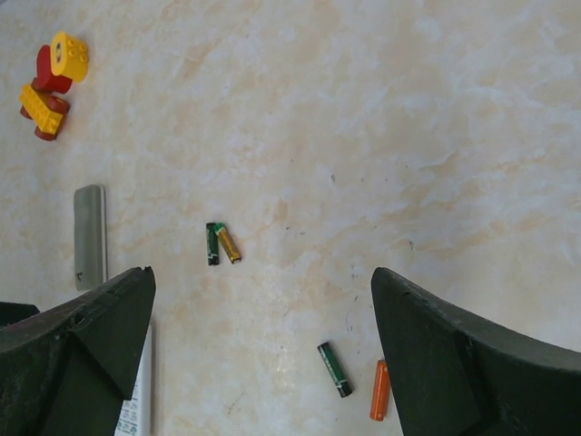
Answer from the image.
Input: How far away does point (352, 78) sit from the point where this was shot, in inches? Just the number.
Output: 13.1
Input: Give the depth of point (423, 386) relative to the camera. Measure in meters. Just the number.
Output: 0.101
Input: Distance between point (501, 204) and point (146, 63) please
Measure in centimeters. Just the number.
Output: 41.9
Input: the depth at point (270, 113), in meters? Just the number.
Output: 0.373
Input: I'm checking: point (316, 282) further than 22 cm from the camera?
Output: Yes
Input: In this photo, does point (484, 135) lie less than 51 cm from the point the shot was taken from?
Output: Yes
